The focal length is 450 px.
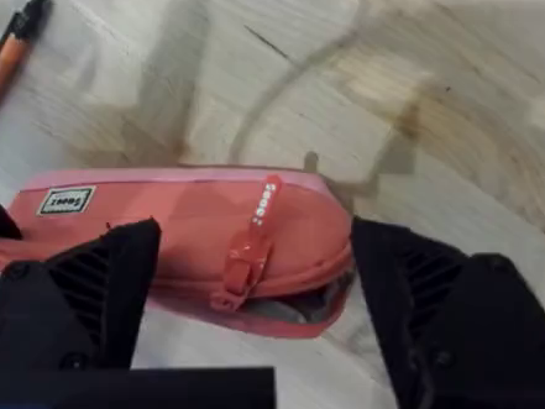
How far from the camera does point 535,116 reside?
0.239 metres

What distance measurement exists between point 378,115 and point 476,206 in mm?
75

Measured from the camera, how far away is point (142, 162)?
0.299 m

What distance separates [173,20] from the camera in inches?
10.51

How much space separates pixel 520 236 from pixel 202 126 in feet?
0.640

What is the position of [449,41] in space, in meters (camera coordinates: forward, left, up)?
(0.237, -0.091, 0.085)

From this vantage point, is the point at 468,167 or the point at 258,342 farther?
the point at 258,342

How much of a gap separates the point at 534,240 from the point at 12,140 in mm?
344

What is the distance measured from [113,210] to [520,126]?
22.5 centimetres

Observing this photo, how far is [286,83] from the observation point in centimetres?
26.2

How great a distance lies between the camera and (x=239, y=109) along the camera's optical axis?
10.75 inches

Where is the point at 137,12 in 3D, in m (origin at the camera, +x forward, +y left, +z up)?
(0.271, 0.082, 0.117)

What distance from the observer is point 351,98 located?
256 mm

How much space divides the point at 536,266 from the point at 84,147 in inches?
11.44

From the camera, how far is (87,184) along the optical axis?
275 mm

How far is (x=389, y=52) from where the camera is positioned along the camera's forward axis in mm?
245

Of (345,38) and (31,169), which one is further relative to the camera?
(31,169)

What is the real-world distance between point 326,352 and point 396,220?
10.4cm

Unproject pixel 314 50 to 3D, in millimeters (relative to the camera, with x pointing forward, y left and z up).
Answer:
(253, -23, 87)

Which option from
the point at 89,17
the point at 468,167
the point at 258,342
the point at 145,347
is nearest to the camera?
the point at 468,167

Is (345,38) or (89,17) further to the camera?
(89,17)

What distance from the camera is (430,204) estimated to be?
26.3 centimetres

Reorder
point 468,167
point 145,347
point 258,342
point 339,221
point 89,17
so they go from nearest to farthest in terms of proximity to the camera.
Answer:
point 339,221
point 468,167
point 89,17
point 258,342
point 145,347
